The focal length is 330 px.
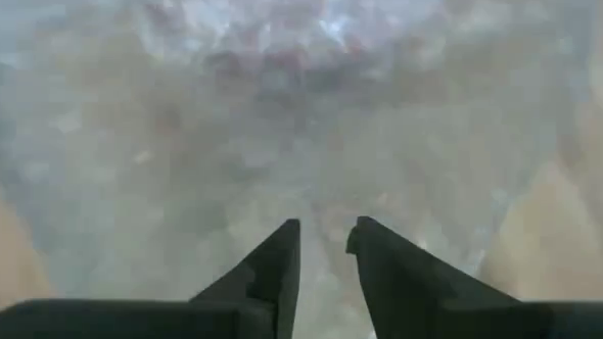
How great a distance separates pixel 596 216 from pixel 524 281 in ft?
0.180

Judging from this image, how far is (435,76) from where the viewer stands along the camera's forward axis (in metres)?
0.173

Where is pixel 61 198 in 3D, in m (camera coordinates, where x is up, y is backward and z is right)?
(-0.012, -0.139, -0.103)

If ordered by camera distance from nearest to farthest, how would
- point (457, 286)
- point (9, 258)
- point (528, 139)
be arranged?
point (457, 286), point (9, 258), point (528, 139)

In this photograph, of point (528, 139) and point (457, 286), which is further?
point (528, 139)

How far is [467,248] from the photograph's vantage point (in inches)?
6.46

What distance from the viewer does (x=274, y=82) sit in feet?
0.522

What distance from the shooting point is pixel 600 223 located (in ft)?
0.579

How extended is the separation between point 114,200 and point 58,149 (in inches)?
1.29

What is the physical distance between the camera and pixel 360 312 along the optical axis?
0.500 ft

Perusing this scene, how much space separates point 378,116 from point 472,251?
3.21 inches

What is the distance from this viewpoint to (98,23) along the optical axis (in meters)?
0.149

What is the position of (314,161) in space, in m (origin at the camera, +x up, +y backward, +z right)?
(0.004, -0.157, 0.006)

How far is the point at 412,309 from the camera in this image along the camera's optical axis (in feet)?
0.215

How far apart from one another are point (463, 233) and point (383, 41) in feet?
0.344

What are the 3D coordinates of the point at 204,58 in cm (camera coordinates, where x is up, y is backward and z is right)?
(5.2, -15.5, -4.5)

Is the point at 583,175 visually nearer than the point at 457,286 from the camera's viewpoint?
No

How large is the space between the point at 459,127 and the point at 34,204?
0.659 feet

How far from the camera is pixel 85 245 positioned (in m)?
0.138

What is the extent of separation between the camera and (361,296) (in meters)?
0.153

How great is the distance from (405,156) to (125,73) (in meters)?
0.138

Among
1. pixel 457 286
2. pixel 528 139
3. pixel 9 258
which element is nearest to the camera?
pixel 457 286
